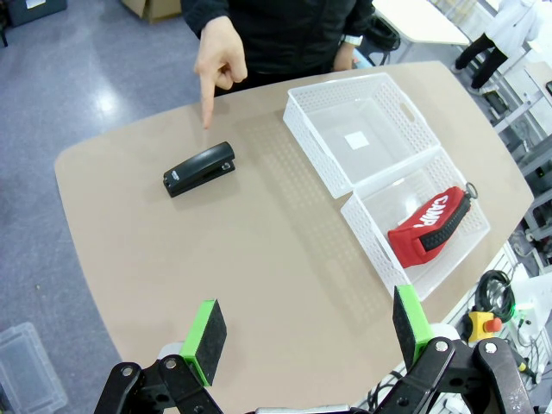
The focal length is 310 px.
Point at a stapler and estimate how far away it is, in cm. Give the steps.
Pixel: (199, 168)
Edge pixels: (165, 185), (234, 153)
Apparent span = √((234 - 165)² + (185 - 153)²) = 76 px
Physical span ≈ 11.8 cm
Depth = focal length × physical span / apparent span = 310 × 11.8 / 76 = 48.1 cm
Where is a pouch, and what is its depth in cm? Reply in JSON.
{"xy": [431, 227], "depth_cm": 48.6}
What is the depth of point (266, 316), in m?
0.450
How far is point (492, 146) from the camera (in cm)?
83.5
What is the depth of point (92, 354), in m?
1.040
